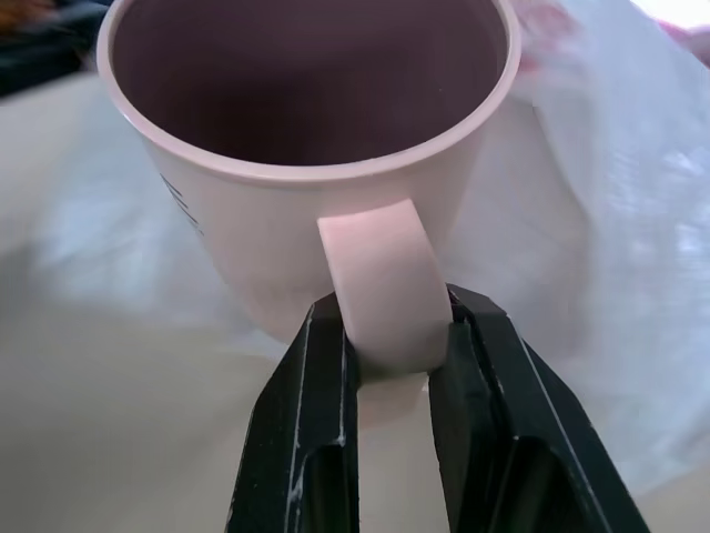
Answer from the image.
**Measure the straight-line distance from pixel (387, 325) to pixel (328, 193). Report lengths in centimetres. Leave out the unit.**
2.2

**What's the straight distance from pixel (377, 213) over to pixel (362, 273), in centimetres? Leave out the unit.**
1.1

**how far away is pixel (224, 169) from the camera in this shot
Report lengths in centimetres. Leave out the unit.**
6.6

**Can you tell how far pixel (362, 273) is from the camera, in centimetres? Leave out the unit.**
6.8

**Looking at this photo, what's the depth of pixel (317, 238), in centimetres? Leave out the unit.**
7.7

